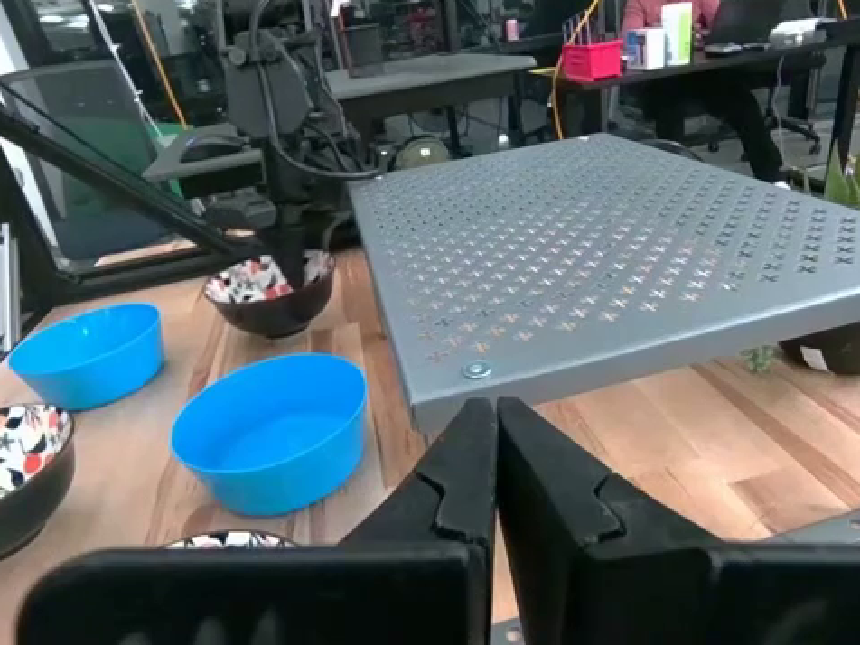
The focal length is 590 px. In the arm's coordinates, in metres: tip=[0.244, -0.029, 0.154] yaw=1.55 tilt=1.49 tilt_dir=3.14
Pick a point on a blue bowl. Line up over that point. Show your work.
Blue bowl: pixel (270, 429)
Going straight down, the gripper lands: below the image
Error right in the image ≈ -0.156 m
Error up in the image ≈ 0.249 m
Image right, in the arm's axes = (cos(yaw), sin(yaw)) = (cos(1.55), sin(1.55)) = (0.021, 1.000)
Image up, in the arm's axes = (-sin(yaw), cos(yaw)) = (-1.000, 0.021)
Move = error right × image right + error up × image up = -0.156 × (0.021, 1.000) + 0.249 × (-1.000, 0.021) = (-0.252, -0.151) m
New position = tip + move = (0.244, -0.029) + (-0.252, -0.151) = (-0.008, -0.180) m
Length of the move = √((-0.252)² + (-0.151)²) = 0.294 m
Already lined up (within 0.02 m)? 0.294 ≥ 0.02, so no
